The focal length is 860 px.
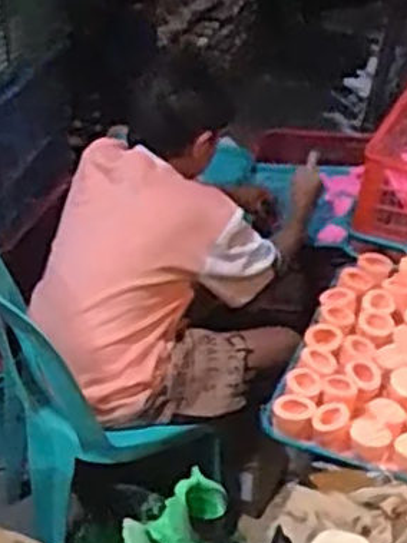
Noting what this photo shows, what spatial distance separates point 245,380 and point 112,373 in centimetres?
26.9

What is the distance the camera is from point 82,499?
1507 mm

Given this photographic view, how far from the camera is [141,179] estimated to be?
146.0cm

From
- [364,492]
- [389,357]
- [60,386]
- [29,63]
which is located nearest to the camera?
[364,492]

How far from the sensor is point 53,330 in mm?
1412

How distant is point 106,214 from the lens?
146.9 cm

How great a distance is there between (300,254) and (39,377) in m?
0.62

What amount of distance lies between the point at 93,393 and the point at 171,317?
0.19 metres

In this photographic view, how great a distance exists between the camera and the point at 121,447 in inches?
58.20

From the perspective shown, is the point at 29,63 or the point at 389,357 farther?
the point at 29,63

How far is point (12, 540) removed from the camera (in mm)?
1221

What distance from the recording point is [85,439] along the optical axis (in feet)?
4.77

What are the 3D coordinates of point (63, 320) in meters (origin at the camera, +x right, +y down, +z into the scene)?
(-0.231, 0.081, 1.413)

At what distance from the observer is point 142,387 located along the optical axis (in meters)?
1.43

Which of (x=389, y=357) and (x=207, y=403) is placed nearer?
(x=389, y=357)

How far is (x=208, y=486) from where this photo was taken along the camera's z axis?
1.32 m

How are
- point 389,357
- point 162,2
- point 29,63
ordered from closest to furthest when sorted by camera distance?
1. point 389,357
2. point 29,63
3. point 162,2

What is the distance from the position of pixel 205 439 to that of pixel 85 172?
0.51 meters

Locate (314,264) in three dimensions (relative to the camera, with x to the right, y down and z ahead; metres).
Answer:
(0.226, -0.011, 1.777)

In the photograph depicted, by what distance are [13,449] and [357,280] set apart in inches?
34.09

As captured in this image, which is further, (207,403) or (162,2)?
(162,2)

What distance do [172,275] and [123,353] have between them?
151 mm

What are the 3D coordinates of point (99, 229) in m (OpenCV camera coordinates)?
(-0.175, -0.067, 1.460)
